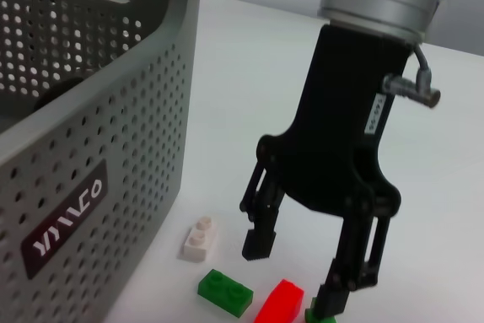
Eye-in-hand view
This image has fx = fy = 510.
[request] Toward which side of the frame must the red block @ column 282, row 307 be moved to get to the grey basket @ column 116, row 126? Say left or right.
[reply] left
[request] On the screen, to get to the grey basket @ column 116, row 126, which vertical direction does the white block @ column 196, row 250 need to take?
[reply] up
[request] Is the white block @ column 196, row 250 skinnier than 32 mm? (yes/no)
[reply] yes
